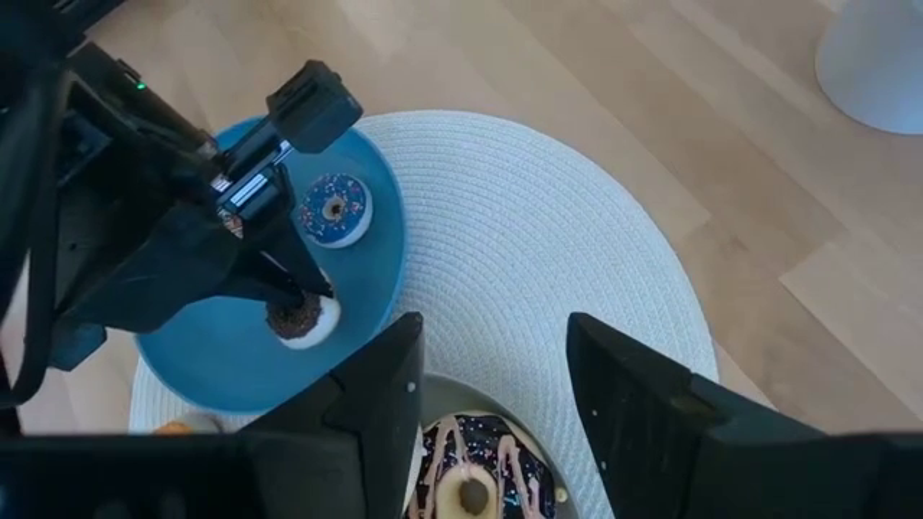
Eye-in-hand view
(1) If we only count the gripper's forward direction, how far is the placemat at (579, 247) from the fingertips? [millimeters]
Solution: 174 millimeters
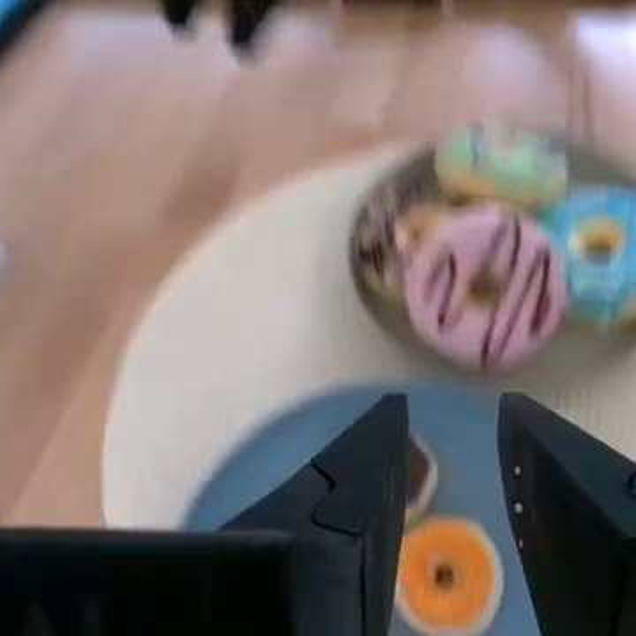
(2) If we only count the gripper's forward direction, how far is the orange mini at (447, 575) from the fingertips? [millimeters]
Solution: 100 millimeters
